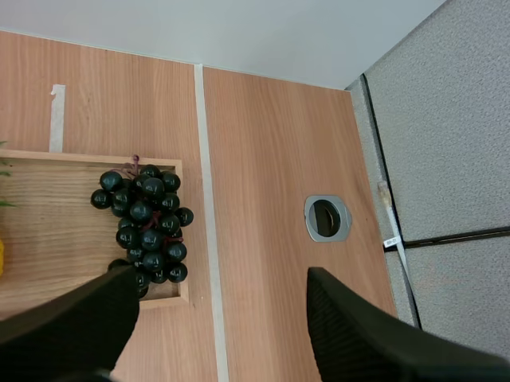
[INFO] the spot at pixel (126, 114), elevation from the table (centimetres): 0.0
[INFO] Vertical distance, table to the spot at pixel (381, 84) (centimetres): 7.1
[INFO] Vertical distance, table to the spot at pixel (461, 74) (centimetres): 18.0
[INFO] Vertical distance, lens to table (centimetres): 36.5
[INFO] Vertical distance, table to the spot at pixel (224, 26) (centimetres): 7.6
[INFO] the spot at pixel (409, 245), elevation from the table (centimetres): 4.4
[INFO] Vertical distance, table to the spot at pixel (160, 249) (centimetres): 5.4
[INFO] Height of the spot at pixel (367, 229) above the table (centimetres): 0.0
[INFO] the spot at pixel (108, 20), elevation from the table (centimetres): 4.7
